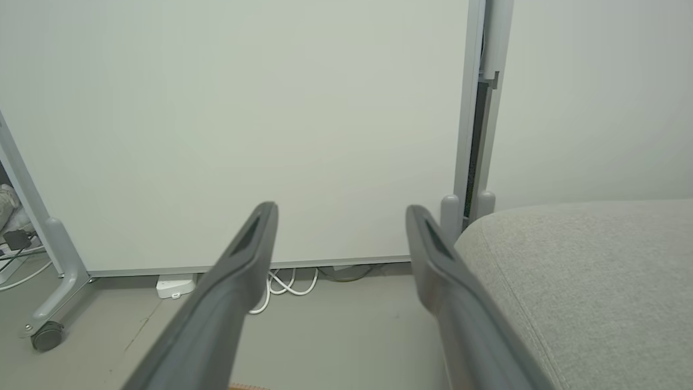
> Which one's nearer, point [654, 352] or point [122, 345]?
It looks like point [654, 352] is nearer.
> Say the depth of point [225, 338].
6.9 centimeters from the camera.
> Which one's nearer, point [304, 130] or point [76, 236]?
The closer one is point [304, 130].
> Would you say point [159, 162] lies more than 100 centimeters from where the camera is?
No.
